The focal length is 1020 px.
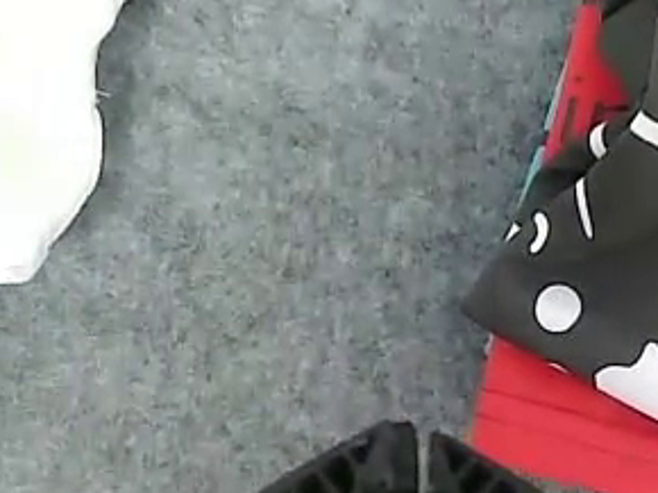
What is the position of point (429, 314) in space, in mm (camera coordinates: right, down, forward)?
(26, 18, 266)

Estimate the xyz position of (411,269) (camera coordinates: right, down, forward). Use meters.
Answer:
(0.021, 0.006, 0.266)

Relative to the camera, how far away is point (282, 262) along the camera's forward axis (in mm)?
263

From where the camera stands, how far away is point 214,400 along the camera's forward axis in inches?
10.25

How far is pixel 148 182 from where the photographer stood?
0.856ft

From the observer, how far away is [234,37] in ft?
0.866

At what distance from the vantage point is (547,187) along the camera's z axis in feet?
0.757

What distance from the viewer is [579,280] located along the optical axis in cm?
22.2

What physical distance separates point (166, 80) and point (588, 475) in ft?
0.457

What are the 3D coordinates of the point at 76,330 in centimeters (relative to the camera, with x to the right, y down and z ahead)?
(-6.0, 2.0, 25.8)

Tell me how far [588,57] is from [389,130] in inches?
2.19

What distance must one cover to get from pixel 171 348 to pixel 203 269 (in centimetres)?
2.1

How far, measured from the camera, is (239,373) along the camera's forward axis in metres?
0.261

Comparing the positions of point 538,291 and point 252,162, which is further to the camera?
point 252,162

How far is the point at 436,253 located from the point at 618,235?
0.063 metres

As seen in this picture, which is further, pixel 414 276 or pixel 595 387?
pixel 414 276

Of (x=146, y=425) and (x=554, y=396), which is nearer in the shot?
(x=554, y=396)

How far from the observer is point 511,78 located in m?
0.270

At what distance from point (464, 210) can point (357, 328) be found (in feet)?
0.137

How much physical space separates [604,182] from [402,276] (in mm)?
71

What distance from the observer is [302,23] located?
0.266 m
